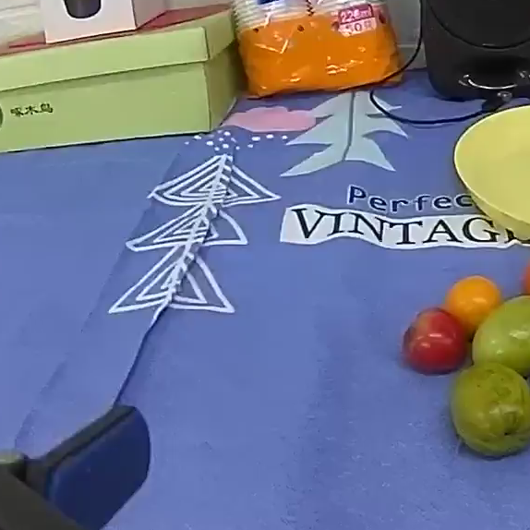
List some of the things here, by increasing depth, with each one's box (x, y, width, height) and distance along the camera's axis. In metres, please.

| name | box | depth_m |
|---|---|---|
| red fruit | [402, 307, 67, 67] | 0.333 |
| orange fruit | [443, 275, 59, 60] | 0.354 |

